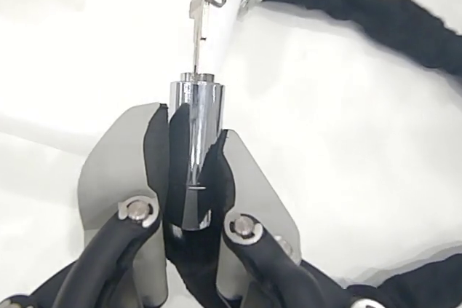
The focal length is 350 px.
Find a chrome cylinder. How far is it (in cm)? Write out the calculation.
Position in the image: (195, 90)
Edges: (190, 230), (197, 74)
Size in the image = sqrt((197 - 190)^2 + (230 - 74)^2) = 156 px
Physical size ≈ 5.1 cm
Distance from the camera = focal length * physical size / size in the image = 350 * 5.1 / 156 = 11.4 cm
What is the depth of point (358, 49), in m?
0.222
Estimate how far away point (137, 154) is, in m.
0.097
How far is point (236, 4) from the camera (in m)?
0.172
